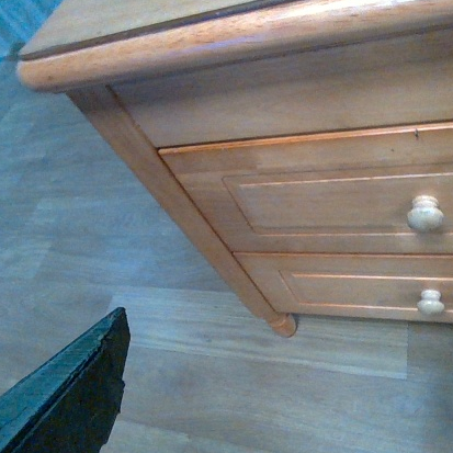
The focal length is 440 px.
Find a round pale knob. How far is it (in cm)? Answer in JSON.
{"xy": [425, 218], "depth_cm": 29.9}
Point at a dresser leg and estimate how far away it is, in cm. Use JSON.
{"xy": [283, 325], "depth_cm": 61.7}
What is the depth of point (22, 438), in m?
0.060
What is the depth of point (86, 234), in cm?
93.9
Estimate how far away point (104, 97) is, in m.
0.289
